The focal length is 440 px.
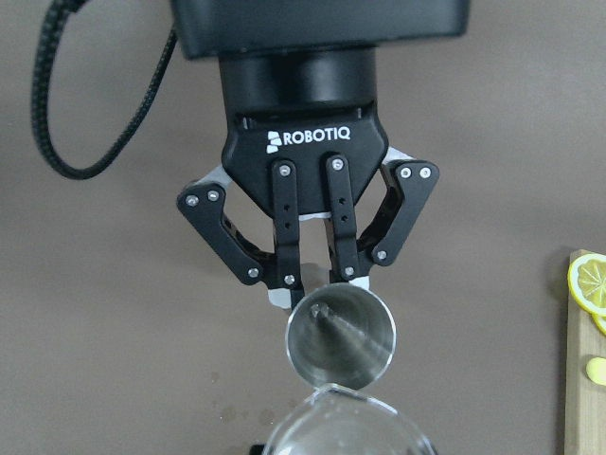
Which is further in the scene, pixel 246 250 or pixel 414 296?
pixel 414 296

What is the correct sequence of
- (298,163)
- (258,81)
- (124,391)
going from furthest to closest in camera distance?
1. (124,391)
2. (298,163)
3. (258,81)

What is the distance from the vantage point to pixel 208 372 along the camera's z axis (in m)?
0.368

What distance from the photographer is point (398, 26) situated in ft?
0.434

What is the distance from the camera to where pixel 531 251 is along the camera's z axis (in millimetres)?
428

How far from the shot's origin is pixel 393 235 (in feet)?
0.789

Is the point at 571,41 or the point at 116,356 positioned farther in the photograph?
the point at 571,41

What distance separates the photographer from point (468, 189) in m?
0.444

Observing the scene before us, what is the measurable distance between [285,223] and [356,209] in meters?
0.206

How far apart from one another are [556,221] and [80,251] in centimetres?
45.7

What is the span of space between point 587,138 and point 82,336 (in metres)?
0.540

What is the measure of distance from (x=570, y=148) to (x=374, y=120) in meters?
0.351

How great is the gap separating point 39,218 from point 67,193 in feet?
0.106

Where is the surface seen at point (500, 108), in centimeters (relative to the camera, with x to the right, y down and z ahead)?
(21.5, -12.9, 47.9)

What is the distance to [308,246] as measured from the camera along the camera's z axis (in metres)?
0.409

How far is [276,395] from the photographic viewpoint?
1.203 ft

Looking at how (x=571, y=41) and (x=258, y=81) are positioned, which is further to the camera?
(x=571, y=41)

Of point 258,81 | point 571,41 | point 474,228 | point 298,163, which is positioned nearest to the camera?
point 258,81

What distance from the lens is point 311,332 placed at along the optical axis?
231 millimetres

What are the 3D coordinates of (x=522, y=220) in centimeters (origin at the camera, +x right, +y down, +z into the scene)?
(21.8, -0.6, 43.8)

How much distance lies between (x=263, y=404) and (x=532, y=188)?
13.33 inches

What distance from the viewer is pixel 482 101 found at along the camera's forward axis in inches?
18.87

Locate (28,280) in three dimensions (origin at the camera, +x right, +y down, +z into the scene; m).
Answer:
(-0.238, 0.047, 0.378)
